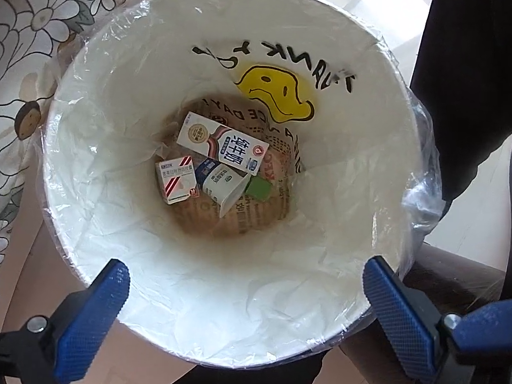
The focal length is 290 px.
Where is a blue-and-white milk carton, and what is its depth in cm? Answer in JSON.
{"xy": [223, 146], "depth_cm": 39.8}
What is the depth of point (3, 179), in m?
0.131
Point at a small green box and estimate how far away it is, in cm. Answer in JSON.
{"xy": [258, 189], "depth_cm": 41.7}
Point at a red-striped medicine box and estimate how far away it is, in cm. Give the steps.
Location: (176, 182)
Endpoints: (173, 159), (181, 201)
Apparent size = sqrt((181 - 173)^2 + (201 - 159)^2) = 43 px
Physical size ≈ 5.6 cm
Distance from the camera = focal length * physical size / apparent size = 290 * 5.6 / 43 = 37.8 cm
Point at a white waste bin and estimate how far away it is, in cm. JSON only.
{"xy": [131, 54], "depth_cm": 17.5}
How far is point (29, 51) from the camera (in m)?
0.117
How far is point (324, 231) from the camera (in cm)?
26.9
